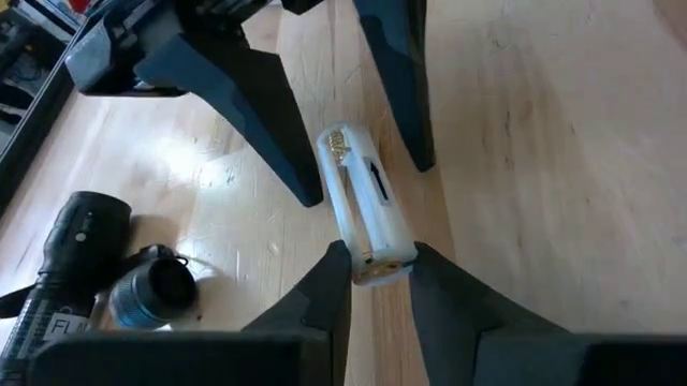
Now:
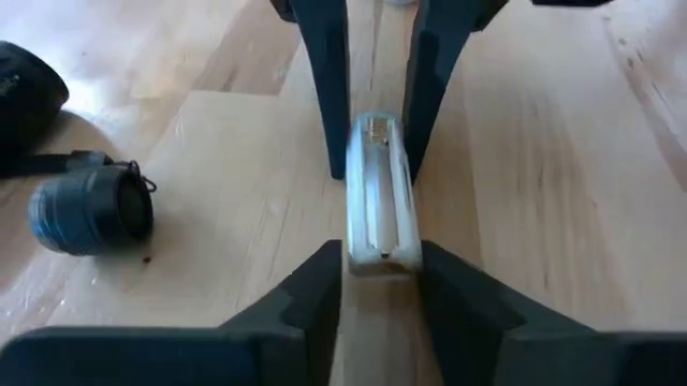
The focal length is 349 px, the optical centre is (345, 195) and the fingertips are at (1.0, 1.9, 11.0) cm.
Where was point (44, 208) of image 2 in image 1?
[114, 308]
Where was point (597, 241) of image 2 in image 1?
[578, 174]
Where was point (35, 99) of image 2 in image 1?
[107, 223]
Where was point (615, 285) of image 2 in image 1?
[604, 219]
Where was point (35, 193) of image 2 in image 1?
[110, 297]
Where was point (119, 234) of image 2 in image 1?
[163, 309]
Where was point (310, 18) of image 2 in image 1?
[209, 90]
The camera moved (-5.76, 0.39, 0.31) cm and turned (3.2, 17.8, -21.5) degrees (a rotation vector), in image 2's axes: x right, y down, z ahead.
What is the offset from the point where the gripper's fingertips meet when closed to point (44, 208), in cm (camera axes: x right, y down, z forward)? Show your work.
Same point in image 1: (114, 308)
Lens distortion: small
Without the rotation = (114, 308) rotated by (-3.2, -17.8, 21.5) degrees = (-140, 221)
Shift in x = -140 - 44 = -184 px
Pixels from centre = -140 - 345 = -485 px
Depth = (focal length * move right - pixels from centre * move ahead) / shift = (349 * (-5.76) - (-485) * 0.31) / (-184) = (-2010.24 - (-150.35)) / (-184) = -1859.89 / (-184) = 10.1 cm
Right of the camera = (x - centre x) * depth / focal length = (44 - 345) * 10.1 / 349 = -8.7 cm
Down from the camera = (y - centre y) * depth / focal length = (208 - 195) * 10.1 / 349 = 0.4 cm
Offset = (right, down, depth) - fingertips = (-8.7, 0.4, 10.1) - (1.0, 1.9, 11.0) = (-9.7, -1.5, -0.9) cm
Would the fingertips close on that exact spot? no
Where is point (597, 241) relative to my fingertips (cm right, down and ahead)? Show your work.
Same point in image 1: (578, 174)
Lens distortion: small
Without the rotation = (578, 174) rotated by (-3.2, -17.8, 21.5) degrees = (437, 252)
Shift in x = 437 - 597 = -160 px
Pixels from centre = 437 - 345 = 92 px
Depth = (focal length * move right - pixels from centre * move ahead) / shift = (349 * (-5.76) - 92 * 0.31) / (-160) = (-2010.24 - 28.52) / (-160) = -2038.76 / (-160) = 12.7 cm
Right of the camera = (x - centre x) * depth / focal length = (597 - 345) * 12.7 / 349 = 9.2 cm
Down from the camera = (y - centre y) * depth / focal length = (241 - 195) * 12.7 / 349 = 1.7 cm
Offset = (right, down, depth) - fingertips = (9.2, 1.7, 12.7) - (1.0, 1.9, 11.0) = (8.2, -0.2, 1.7) cm
Would the fingertips close on that exact spot? no
